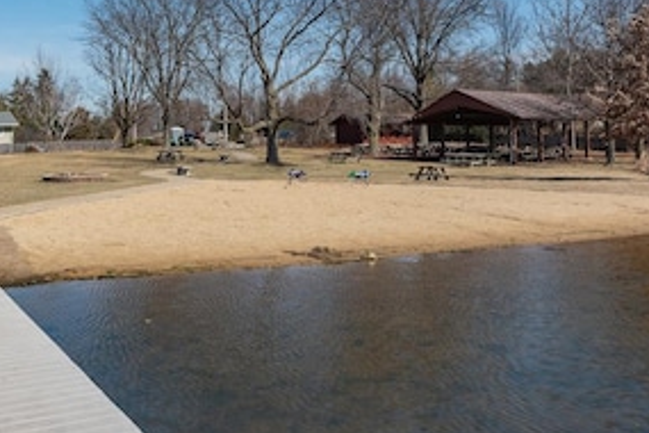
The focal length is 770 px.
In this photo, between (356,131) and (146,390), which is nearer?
(146,390)

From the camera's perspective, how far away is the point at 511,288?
557 inches

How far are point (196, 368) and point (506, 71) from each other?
69687 millimetres

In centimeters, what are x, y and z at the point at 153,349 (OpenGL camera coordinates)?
(-209, -163, -926)

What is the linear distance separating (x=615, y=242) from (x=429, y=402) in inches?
550

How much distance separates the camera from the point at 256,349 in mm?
9530

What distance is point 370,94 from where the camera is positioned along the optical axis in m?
55.1

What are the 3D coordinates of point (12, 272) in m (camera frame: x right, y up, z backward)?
(-5.50, -1.01, -12.89)

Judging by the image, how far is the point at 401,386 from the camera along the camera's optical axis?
8461mm

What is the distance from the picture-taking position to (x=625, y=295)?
45.8 feet

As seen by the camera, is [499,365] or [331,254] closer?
[499,365]

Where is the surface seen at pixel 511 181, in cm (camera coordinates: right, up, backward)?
(772, 159, -3485)

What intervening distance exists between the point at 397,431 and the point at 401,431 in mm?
42

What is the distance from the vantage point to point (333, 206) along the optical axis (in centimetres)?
2422

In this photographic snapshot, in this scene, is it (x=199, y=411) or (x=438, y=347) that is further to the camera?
(x=438, y=347)

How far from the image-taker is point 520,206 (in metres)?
25.8

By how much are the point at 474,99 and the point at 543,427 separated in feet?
137

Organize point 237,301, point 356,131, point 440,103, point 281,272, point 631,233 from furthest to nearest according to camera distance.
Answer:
point 356,131
point 440,103
point 631,233
point 281,272
point 237,301

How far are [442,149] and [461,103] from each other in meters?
2.97

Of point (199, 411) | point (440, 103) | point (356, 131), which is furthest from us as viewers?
point (356, 131)

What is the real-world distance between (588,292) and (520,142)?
51511mm

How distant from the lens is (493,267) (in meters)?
16.3

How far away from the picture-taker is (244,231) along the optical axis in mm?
19143
